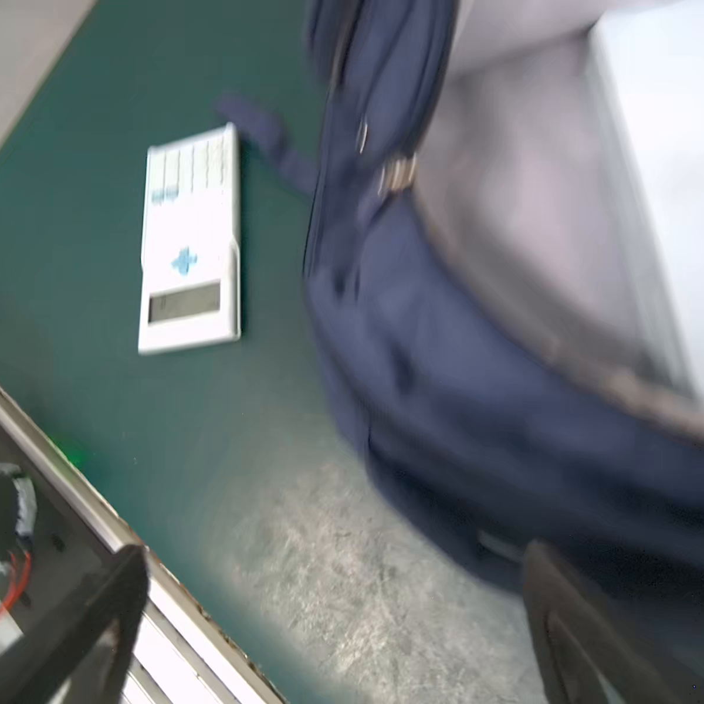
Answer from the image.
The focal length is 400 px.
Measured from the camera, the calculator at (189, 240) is 31 cm away.
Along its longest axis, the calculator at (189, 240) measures 17 cm.
